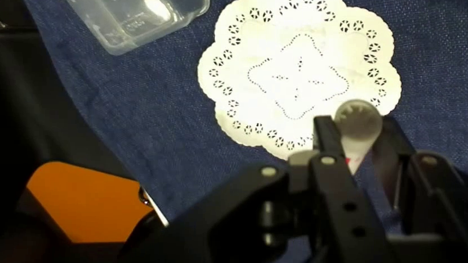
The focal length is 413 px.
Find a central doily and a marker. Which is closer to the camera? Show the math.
Central doily: at (292, 63), depth ≈ 50.0 cm
Marker: at (359, 121), depth ≈ 16.1 cm
Comparison: 16.1 < 50.0
Closer to the camera: marker
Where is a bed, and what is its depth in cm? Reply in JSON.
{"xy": [465, 24], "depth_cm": 43.7}
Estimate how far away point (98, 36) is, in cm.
46.0
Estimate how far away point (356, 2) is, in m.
0.444
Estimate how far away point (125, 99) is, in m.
0.574
